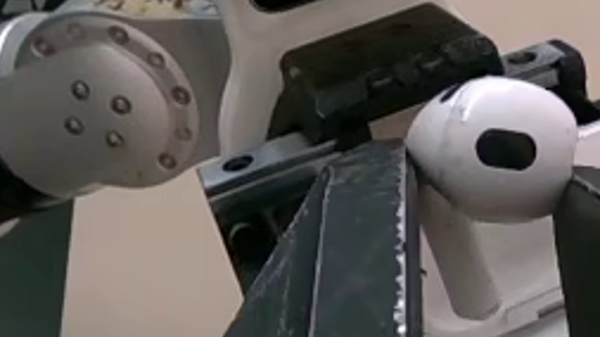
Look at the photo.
Q: open gripper how much for the earbud, in mm? No need to be exact.
A: 17
